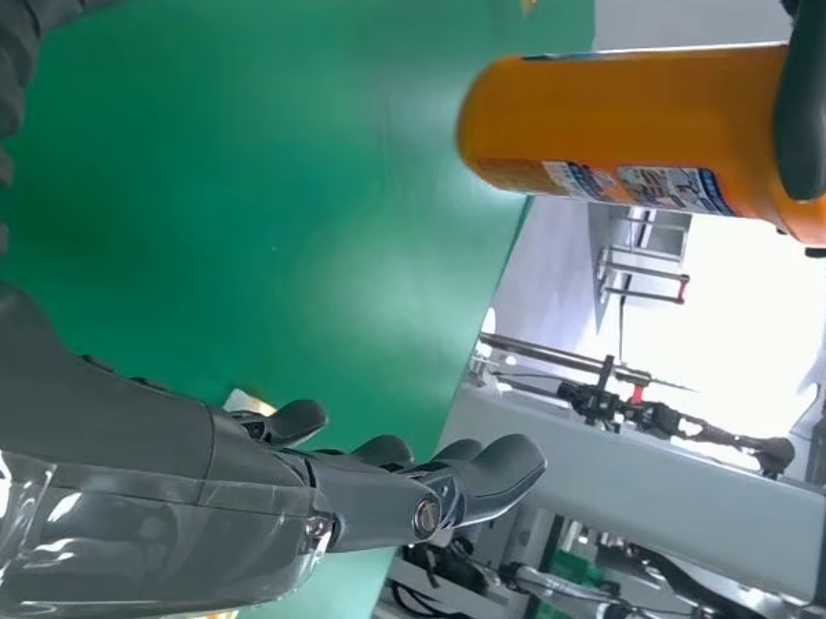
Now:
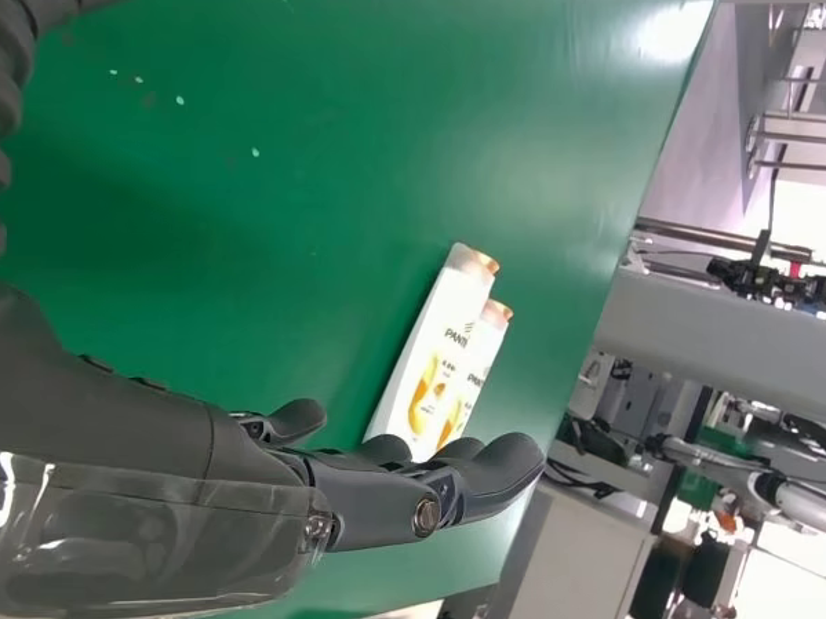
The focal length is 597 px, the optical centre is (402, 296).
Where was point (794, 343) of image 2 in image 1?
[636, 471]
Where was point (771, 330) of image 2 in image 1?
[615, 456]
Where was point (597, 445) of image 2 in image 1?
[456, 572]
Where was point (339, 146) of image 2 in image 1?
[58, 281]
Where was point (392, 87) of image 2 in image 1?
[144, 214]
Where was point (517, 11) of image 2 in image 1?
[322, 144]
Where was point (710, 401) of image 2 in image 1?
[562, 530]
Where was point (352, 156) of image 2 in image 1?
[79, 292]
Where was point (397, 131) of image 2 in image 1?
[152, 264]
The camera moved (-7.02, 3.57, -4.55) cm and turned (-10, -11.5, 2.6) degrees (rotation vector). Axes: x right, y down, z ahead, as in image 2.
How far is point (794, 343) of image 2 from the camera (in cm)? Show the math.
Same point in image 1: (636, 471)
Lens distortion: small
Without the rotation = (636, 471) rotated by (10, 11.5, -2.6) degrees = (783, 360)
Disparity in y = 360 - 343 = 17 px
Pixels from centre = 360 - 296 = 64 px
Depth = (focal length * move down - pixels from centre * move ahead) / disparity = (597 * 3.57 - 64 * (-4.55)) / 17 = (2131.29 - (-291.2)) / 17 = 2422.49 / 17 = 142.5 cm
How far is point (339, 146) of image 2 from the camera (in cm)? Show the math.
Same point in image 1: (58, 281)
Lens distortion: small
Without the rotation = (58, 281) rotated by (10, 11.5, -2.6) degrees = (196, 193)
Disparity in x = 196 - 339 = -143 px
Pixels from centre = 196 - 402 = -206 px
Depth = (focal length * move right - pixels from centre * move ahead) / disparity = (597 * (-7.02) - (-206) * (-4.55)) / (-143) = (-4190.94 - 937.3) / (-143) = -5128.24 / (-143) = 35.9 cm
